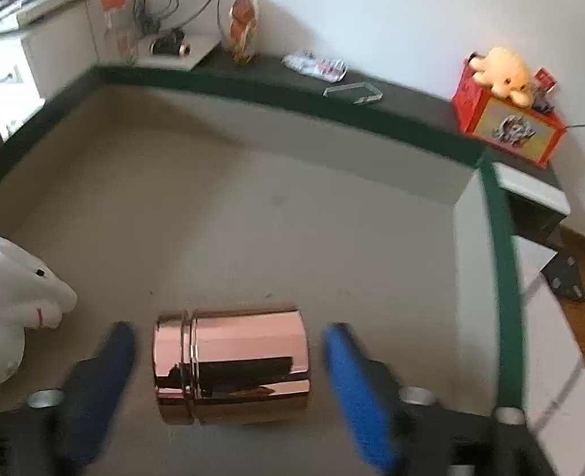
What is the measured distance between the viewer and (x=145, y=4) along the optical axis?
0.93 meters

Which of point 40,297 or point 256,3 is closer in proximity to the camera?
point 40,297

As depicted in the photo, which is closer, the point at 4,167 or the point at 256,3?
the point at 4,167

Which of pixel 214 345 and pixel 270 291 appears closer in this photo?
pixel 214 345

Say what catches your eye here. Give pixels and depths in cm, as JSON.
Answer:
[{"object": "shiny rose-gold can", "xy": [232, 371], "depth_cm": 10.4}, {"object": "white rabbit-like figurine", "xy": [7, 306], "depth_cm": 10.6}]

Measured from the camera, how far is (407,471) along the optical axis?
5.6 centimetres

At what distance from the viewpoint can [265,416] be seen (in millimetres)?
111

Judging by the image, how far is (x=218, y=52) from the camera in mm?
1010

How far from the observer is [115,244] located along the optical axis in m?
0.18

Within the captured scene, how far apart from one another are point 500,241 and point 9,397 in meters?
0.25

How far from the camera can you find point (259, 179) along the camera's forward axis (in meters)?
0.22

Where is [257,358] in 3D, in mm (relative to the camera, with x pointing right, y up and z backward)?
(-10, -38, -107)

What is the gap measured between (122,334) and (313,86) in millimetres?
944

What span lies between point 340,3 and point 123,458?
1.11m

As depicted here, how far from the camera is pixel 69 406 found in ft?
0.20

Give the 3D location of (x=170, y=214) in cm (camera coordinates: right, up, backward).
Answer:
(-7.0, 1.4, -19.4)

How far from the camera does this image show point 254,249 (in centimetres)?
18.7

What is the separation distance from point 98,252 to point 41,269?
49 millimetres
